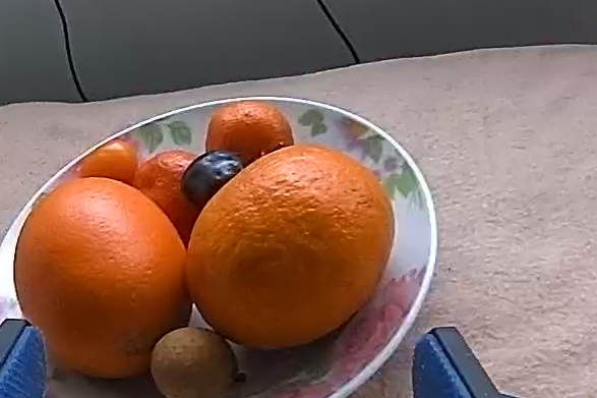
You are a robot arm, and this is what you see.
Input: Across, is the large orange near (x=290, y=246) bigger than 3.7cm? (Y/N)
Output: Y
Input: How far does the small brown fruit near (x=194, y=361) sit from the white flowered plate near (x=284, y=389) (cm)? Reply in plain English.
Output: Straight-line distance, the white flowered plate near (x=284, y=389) to the small brown fruit near (x=194, y=361): 3.0cm.
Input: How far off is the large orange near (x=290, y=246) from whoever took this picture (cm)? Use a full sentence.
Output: Looking through the camera, the large orange near (x=290, y=246) is about 17.5cm away.
